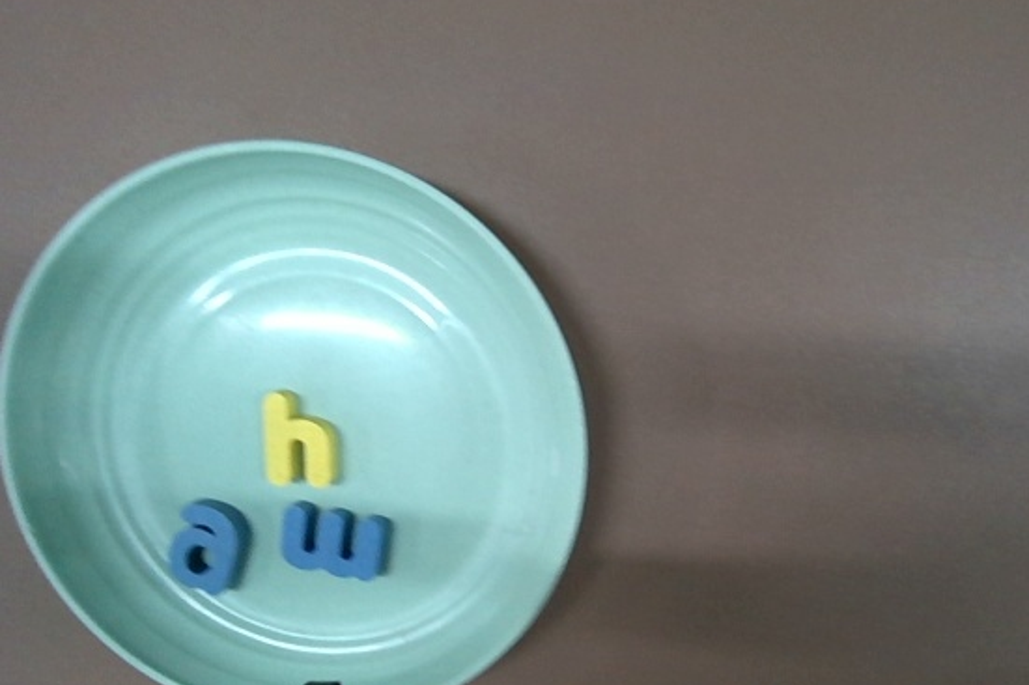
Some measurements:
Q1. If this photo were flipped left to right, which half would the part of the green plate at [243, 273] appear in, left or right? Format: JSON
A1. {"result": "right"}

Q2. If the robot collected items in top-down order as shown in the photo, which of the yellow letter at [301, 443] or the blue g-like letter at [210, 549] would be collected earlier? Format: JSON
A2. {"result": "the yellow letter"}

